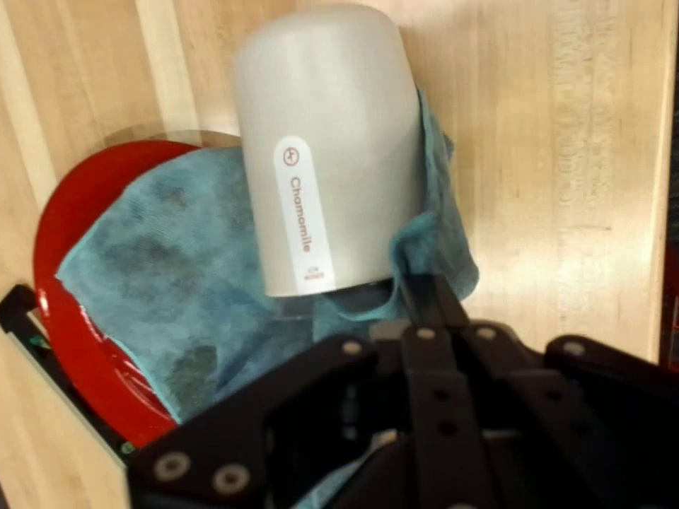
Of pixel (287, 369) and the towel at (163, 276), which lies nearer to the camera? pixel (287, 369)
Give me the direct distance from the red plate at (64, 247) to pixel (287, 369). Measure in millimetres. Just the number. 327
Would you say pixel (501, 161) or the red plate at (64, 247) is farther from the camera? red plate at (64, 247)
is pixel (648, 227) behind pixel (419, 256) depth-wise yes
